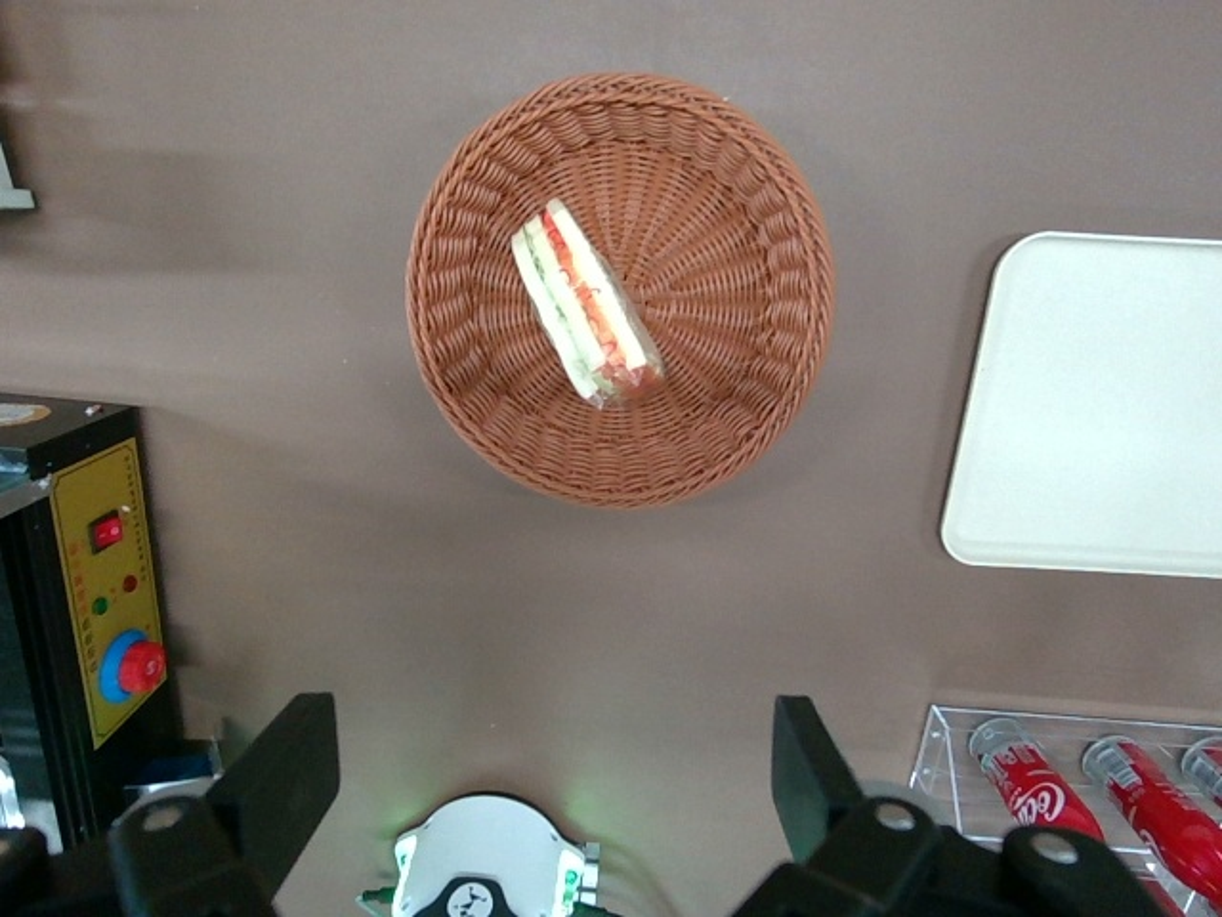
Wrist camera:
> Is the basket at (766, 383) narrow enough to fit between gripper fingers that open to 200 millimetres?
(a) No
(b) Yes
a
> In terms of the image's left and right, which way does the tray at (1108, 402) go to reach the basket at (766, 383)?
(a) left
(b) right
a
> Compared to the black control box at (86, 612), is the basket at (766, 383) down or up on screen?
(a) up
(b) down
a
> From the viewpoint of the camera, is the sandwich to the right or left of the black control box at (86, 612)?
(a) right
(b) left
a
